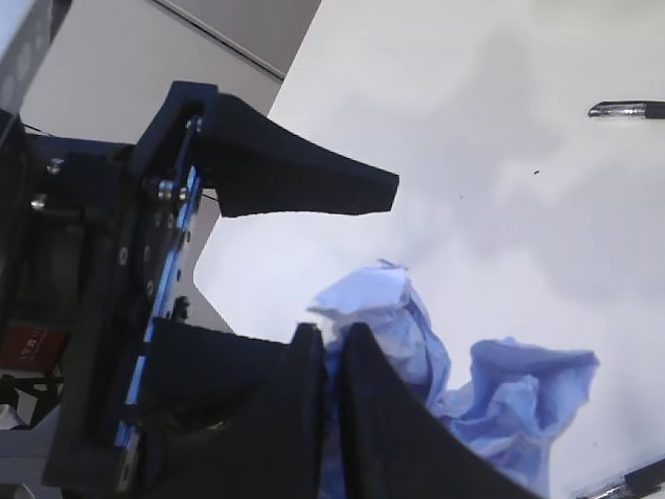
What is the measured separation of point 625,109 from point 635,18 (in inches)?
3.14

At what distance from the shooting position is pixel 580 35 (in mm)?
413

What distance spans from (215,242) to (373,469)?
28.70 inches

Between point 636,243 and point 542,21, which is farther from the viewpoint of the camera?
point 542,21

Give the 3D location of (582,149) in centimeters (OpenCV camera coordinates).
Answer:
(18.8, -7.5, 38.4)

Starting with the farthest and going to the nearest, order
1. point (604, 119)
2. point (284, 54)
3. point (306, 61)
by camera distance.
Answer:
1. point (284, 54)
2. point (306, 61)
3. point (604, 119)

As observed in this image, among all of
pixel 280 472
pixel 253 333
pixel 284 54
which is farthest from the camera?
pixel 284 54

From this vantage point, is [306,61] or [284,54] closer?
[306,61]

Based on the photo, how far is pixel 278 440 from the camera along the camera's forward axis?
74mm

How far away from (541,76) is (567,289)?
186 mm

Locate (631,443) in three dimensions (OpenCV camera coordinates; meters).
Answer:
(0.176, 0.114, 0.309)

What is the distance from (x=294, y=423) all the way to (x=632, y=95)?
15.32 inches

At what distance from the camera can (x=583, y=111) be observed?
39.2 centimetres

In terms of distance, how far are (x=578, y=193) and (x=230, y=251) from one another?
0.484 metres

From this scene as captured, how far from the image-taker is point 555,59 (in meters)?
0.424

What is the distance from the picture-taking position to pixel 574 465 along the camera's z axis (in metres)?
0.329

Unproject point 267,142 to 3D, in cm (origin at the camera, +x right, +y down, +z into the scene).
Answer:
(-2.4, -3.8, 18.3)

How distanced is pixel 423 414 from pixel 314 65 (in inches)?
27.25

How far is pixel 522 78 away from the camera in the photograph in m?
0.443

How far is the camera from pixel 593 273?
35.2 cm

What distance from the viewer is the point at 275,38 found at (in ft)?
4.227

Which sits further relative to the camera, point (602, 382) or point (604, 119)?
point (604, 119)

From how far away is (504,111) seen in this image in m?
0.447
